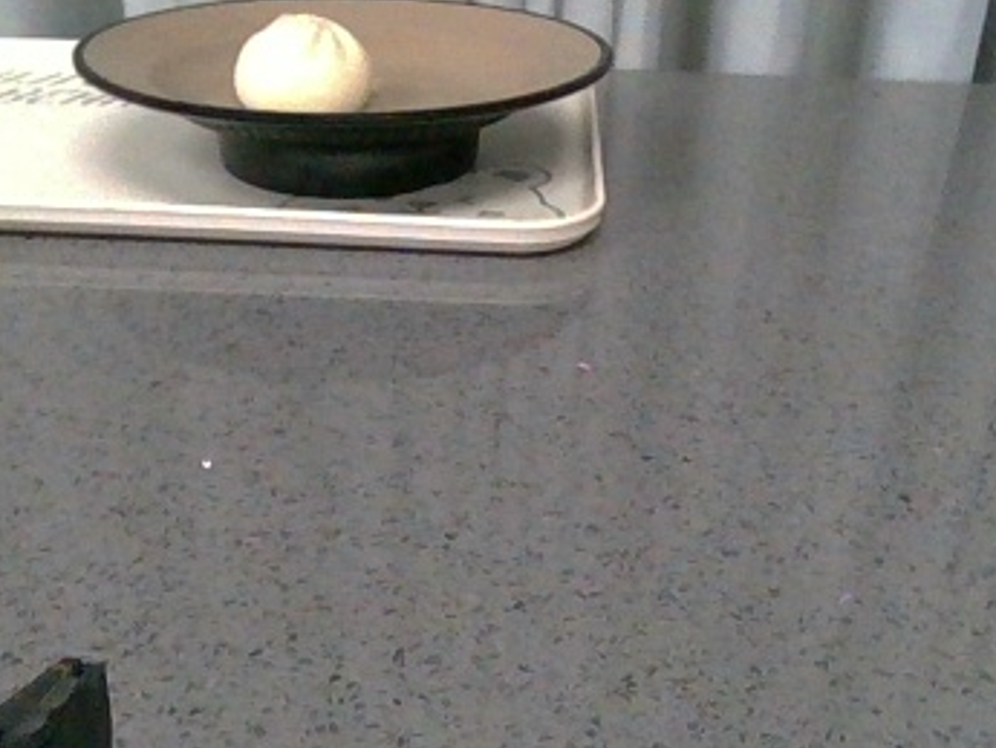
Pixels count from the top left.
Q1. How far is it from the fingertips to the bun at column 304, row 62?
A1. 40.4 centimetres

